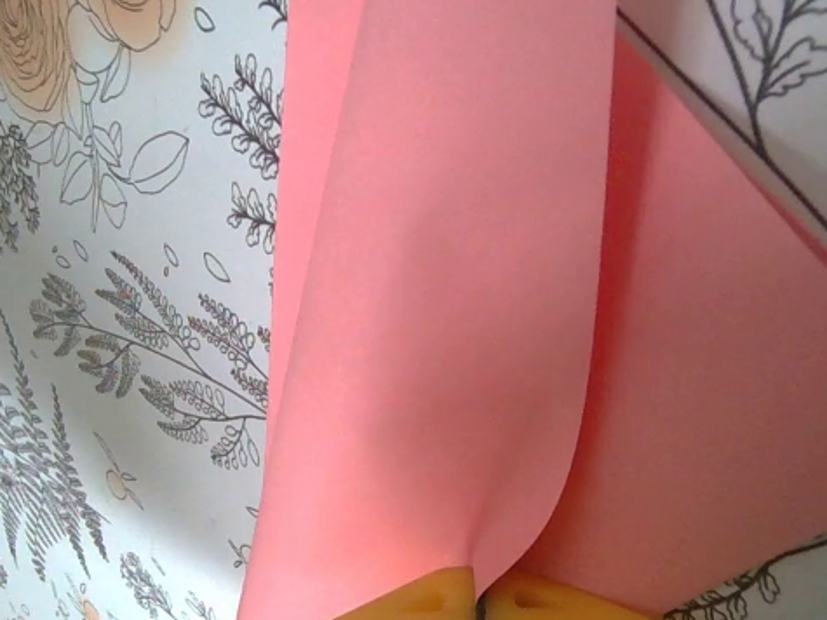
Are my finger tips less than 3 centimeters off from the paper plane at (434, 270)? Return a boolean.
false
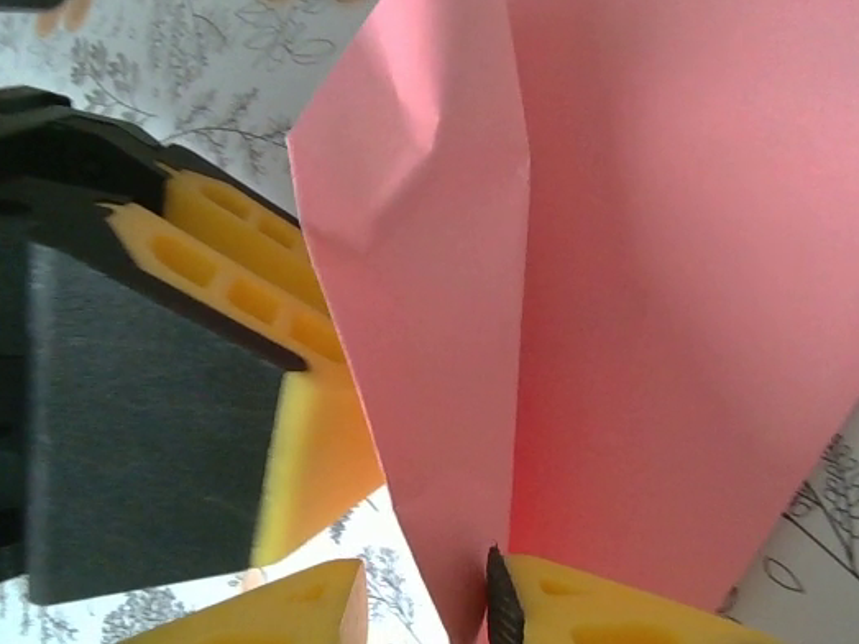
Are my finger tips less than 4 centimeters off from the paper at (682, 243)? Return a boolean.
false
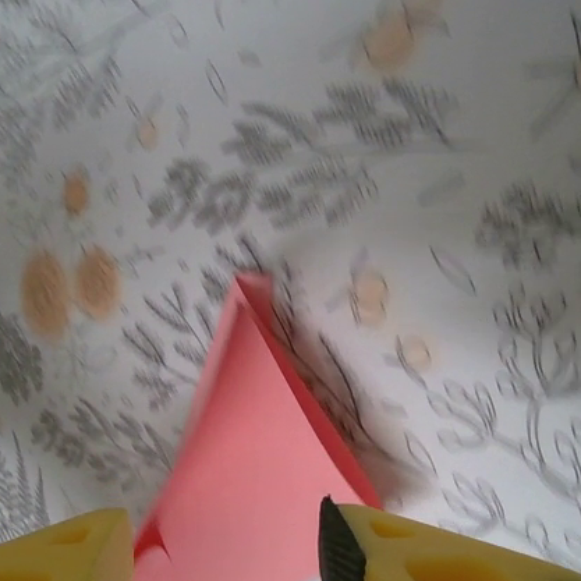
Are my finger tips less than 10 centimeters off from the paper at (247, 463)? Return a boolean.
true
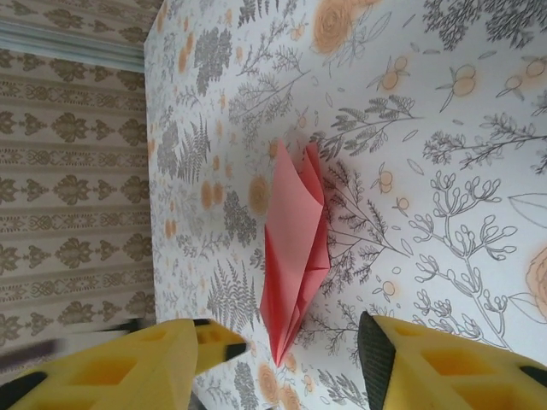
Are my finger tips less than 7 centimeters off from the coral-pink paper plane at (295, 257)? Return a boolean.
false
